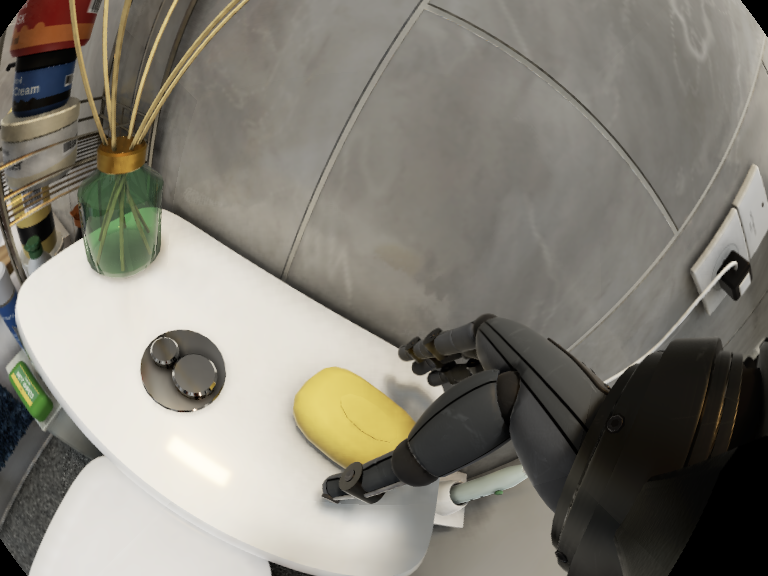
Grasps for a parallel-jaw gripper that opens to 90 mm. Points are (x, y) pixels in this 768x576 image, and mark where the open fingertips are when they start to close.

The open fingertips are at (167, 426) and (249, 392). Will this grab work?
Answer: No

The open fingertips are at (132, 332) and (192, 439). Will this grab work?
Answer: No

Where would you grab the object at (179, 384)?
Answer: [[159, 320], [219, 422]]

